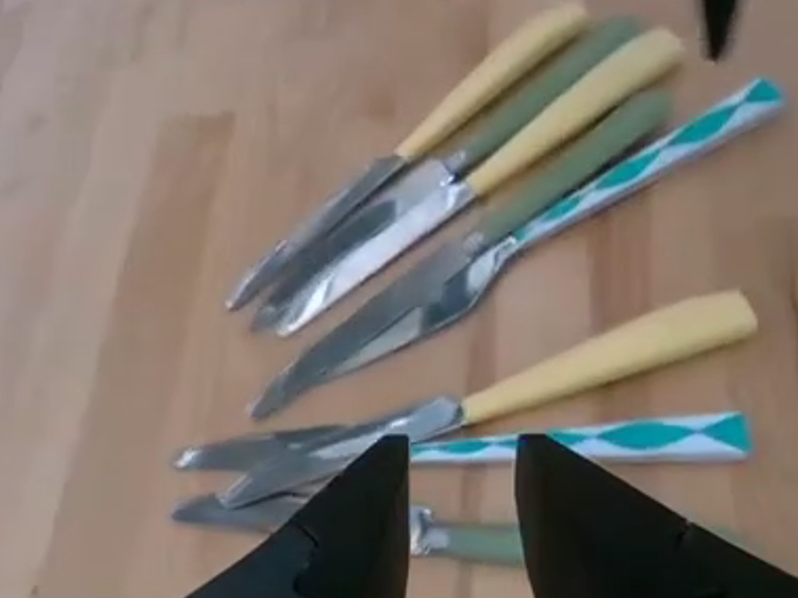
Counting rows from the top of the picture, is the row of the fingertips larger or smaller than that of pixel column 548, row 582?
Smaller
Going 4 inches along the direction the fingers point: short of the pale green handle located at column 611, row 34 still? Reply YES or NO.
YES
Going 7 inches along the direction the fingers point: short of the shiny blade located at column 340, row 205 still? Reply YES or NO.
YES
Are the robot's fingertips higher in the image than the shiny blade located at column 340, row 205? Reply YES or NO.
NO
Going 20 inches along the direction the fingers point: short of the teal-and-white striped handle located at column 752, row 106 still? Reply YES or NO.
NO
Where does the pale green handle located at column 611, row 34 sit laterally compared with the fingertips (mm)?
Right: 86 millimeters
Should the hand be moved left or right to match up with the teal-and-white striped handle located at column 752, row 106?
Right
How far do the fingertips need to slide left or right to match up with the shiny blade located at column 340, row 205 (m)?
Left: 0.039 meters
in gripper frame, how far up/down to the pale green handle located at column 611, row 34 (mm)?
Up: 87 millimeters
